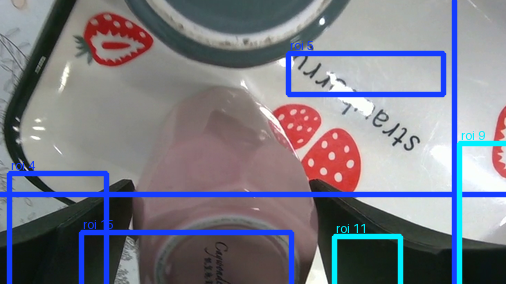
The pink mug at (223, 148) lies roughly 4.8 cm from the fingertips.
